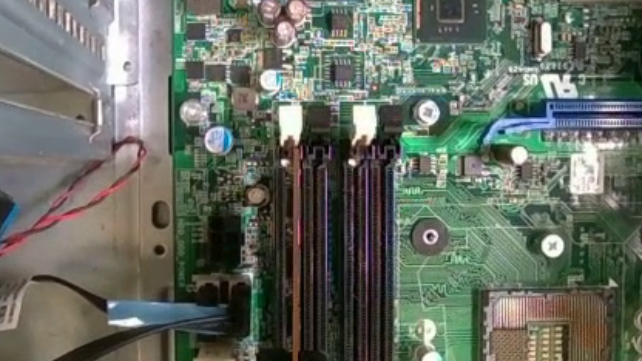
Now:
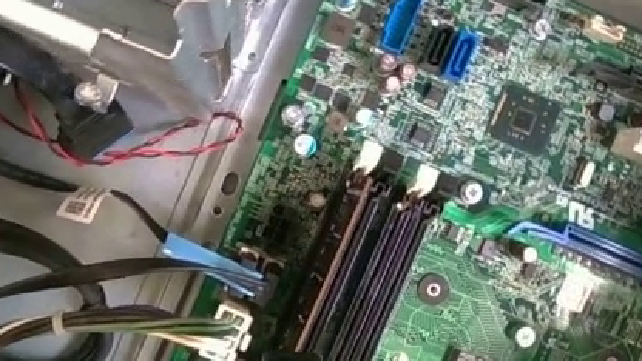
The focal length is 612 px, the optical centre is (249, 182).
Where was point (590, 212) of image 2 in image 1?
[567, 78]
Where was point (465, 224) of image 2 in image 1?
[434, 150]
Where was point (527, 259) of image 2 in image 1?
[518, 161]
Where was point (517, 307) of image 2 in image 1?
[531, 216]
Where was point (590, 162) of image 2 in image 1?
[544, 23]
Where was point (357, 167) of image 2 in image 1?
[283, 140]
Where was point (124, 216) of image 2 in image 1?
[62, 298]
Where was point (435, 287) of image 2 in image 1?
[431, 233]
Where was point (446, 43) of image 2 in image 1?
out of view
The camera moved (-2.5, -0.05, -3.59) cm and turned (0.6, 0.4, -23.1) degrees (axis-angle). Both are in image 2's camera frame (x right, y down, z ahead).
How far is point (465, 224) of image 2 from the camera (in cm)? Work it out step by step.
In image 1: (434, 150)
Lens distortion: small
With the camera's turn undone = (434, 150) rotated by (-0.6, -0.4, 23.1) degrees = (426, 230)
Parallax in x = 426 − 465 = -39 px
Pixels from centre = 426 − 249 = 177 px
Depth = (focal length × move right − pixels from centre × move ahead) / parallax = (612 × (-2.5) − 177 × (-3.59)) / (-39) = (-1530 − (-635.43)) / (-39) = -894.57 / (-39) = 22.9 cm
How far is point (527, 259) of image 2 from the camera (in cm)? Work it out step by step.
In image 1: (518, 161)
Lens distortion: small
With the camera's turn undone = (518, 161) rotated by (-0.6, -0.4, 23.1) degrees = (499, 273)
Parallax in x = 499 − 527 = -28 px
Pixels from centre = 499 − 249 = 250 px
Depth = (focal length × move right − pixels from centre × move ahead) / parallax = (612 × (-2.5) − 250 × (-3.59)) / (-28) = (-1530 − (-897.5)) / (-28) = -632.5 / (-28) = 22.6 cm
